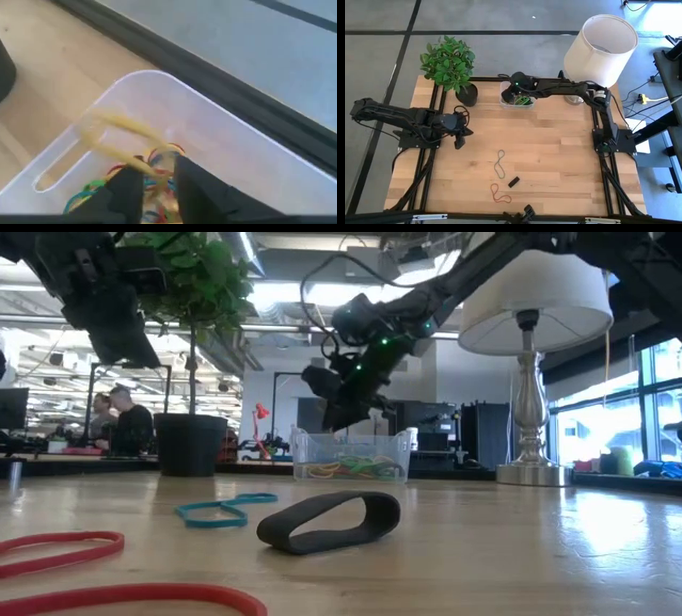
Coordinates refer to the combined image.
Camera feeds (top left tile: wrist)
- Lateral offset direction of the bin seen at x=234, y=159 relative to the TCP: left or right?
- Right
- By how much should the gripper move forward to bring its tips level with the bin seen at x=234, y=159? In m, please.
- About 0.069 meters
